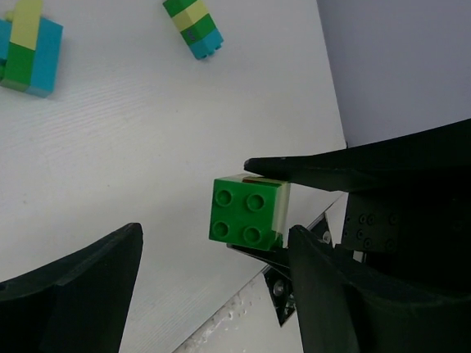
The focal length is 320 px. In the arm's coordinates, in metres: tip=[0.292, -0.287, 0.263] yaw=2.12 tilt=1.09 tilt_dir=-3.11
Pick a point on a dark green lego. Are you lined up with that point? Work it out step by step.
Dark green lego: pixel (205, 25)
Going straight down, the gripper lands at: (58, 209)
Offset right in the picture ≈ 0.154 m
Offset up in the picture ≈ 0.226 m
Picture right, in the arm's axes = (cos(yaw), sin(yaw)) = (cos(2.12), sin(2.12)) = (-0.522, 0.853)
Picture up, in the arm's axes = (-sin(yaw), cos(yaw)) = (-0.853, -0.522)
Move = offset right * picture right + offset up * picture up = 0.154 * (-0.522, 0.853) + 0.226 * (-0.853, -0.522) = (-0.273, 0.013) m
Goal = tip + move = (0.292, -0.287) + (-0.273, 0.013) = (0.019, -0.274) m
Length of the move = sqrt((-0.273)^2 + 0.013^2) = 0.273 m
Lined up (within 0.02 m)? 0.273 >= 0.02, so no
